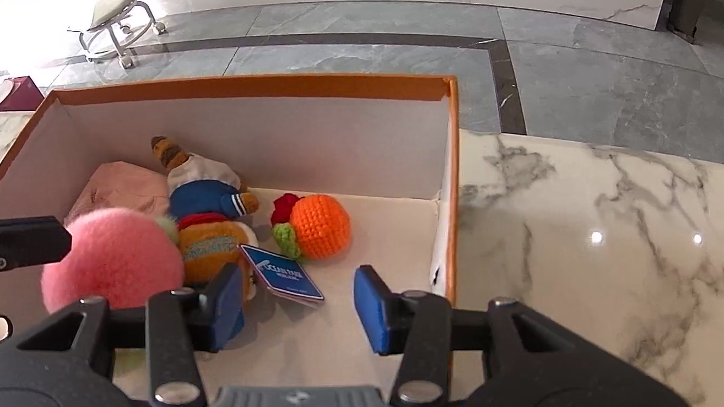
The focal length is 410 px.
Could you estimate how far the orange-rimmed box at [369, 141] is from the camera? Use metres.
Close to 0.252 metres.
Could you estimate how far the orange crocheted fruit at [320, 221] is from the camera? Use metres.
Close to 0.250 metres.
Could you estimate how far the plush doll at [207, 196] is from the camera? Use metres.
Close to 0.261 metres.
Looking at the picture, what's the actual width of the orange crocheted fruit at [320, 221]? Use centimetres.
My estimate is 3.5 centimetres.
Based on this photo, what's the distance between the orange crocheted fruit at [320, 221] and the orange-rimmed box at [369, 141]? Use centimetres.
5.7 centimetres
